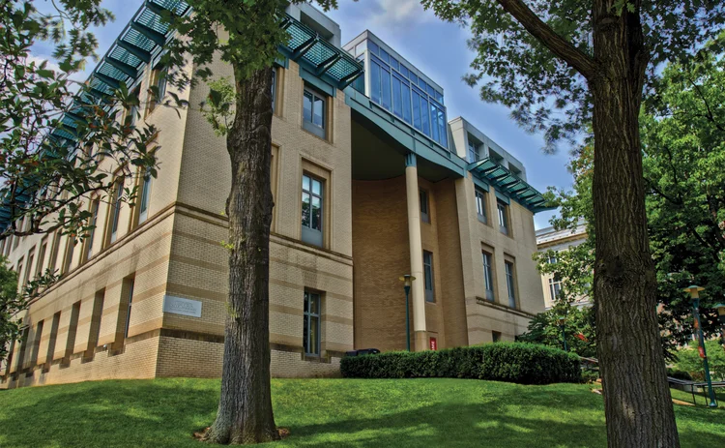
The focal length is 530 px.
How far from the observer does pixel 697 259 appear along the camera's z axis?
23.0 metres

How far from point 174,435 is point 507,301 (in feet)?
84.8

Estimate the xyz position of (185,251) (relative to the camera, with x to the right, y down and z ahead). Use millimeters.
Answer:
(-5400, 824, 16031)

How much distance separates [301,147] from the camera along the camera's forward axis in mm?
21125

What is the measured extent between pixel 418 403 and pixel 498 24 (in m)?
8.59

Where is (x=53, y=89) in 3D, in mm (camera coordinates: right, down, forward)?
(-3498, -1522, 5965)

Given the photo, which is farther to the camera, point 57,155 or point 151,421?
point 151,421

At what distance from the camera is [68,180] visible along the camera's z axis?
666 cm

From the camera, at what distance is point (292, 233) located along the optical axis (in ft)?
64.2

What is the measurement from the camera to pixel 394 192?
3103cm

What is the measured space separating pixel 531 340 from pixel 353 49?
18.7 metres

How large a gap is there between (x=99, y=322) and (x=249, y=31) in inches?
621

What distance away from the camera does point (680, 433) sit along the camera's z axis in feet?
35.0

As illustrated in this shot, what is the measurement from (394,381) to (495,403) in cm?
402

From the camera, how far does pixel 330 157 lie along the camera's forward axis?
22.4 metres

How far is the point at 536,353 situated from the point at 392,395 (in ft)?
16.3

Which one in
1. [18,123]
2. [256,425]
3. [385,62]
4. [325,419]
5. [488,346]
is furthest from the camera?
[385,62]

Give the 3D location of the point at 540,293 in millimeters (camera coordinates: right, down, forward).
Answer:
(12128, 4733, 35812)

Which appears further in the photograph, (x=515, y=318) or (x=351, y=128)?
(x=515, y=318)

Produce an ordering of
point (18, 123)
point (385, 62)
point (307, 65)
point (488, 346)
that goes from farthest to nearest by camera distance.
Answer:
point (385, 62)
point (307, 65)
point (488, 346)
point (18, 123)

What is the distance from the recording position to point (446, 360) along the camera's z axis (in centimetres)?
1695

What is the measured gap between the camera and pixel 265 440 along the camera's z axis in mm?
8258

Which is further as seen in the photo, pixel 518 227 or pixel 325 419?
pixel 518 227
